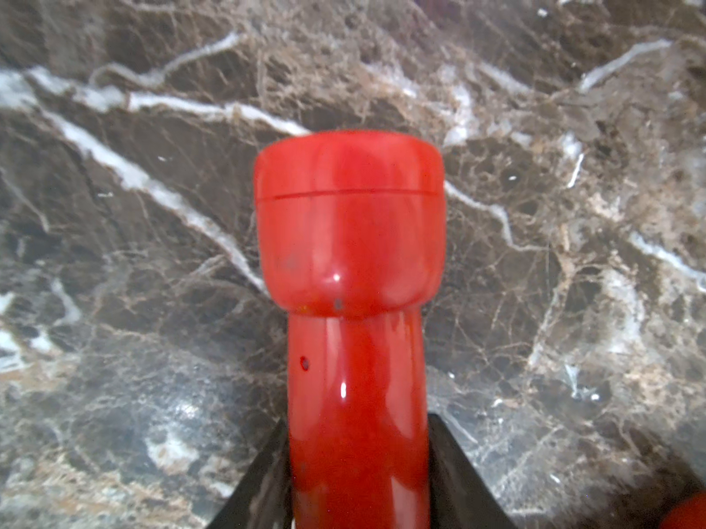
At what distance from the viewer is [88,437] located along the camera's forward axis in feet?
0.300

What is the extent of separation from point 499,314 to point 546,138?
0.061 meters

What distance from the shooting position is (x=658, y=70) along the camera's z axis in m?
0.109

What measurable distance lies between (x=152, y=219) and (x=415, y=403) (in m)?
0.091

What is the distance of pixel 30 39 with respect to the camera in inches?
3.37

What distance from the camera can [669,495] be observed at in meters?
0.117

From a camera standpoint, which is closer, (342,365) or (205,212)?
(342,365)

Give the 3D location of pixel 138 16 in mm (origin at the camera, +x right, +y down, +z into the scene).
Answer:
(-64, -69, 89)

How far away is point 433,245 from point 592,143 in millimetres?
88

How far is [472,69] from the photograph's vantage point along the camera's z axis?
10.1cm

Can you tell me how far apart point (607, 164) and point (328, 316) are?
0.118 meters

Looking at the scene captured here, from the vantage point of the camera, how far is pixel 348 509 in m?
0.067

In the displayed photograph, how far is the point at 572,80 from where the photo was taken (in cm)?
10.6

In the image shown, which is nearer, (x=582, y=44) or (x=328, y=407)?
(x=328, y=407)

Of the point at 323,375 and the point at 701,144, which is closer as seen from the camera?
the point at 323,375

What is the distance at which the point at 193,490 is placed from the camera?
0.313ft

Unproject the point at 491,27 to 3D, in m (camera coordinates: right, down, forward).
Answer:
(0.048, -0.076, 0.101)
